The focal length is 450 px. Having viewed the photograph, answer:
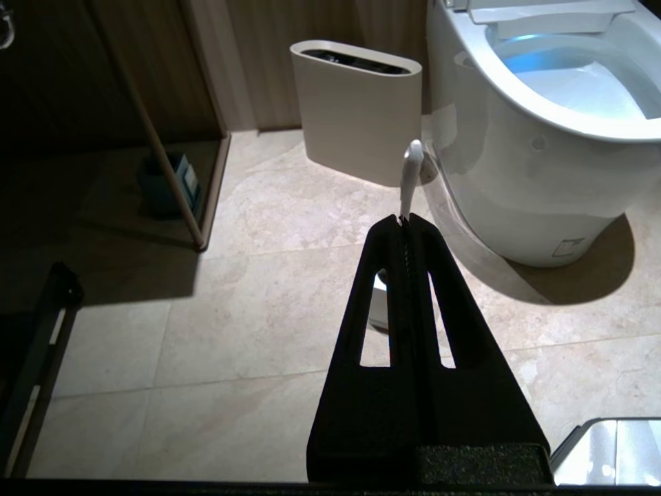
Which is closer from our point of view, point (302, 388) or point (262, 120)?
point (302, 388)

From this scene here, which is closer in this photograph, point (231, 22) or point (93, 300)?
point (93, 300)

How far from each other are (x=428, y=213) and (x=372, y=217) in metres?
0.139

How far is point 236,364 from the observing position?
88.4 centimetres

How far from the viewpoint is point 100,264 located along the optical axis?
1122mm

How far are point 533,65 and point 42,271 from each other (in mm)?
1234

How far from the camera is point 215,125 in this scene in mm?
1387

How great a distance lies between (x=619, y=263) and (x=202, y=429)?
91.1 centimetres

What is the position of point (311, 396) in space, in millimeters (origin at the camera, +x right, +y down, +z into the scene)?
(-34, 268, 812)

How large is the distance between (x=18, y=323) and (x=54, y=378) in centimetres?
15.3

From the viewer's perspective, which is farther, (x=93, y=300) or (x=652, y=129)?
(x=93, y=300)

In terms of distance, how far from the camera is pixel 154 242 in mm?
1151

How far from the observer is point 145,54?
123.4cm

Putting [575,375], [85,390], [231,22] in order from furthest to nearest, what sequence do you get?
[231,22], [85,390], [575,375]

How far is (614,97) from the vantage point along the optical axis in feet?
2.827

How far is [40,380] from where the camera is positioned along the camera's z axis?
911 millimetres

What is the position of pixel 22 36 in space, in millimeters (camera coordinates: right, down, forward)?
(-783, -538, 1199)

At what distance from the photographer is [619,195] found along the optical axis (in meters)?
0.709

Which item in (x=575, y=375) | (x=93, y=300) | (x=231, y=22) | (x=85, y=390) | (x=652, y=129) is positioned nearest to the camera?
(x=652, y=129)

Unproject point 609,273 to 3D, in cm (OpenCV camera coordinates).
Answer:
(59.9, 5.4, 91.8)

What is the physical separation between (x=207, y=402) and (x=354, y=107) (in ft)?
2.331

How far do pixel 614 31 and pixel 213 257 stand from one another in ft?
3.217

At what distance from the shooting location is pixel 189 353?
0.915 meters
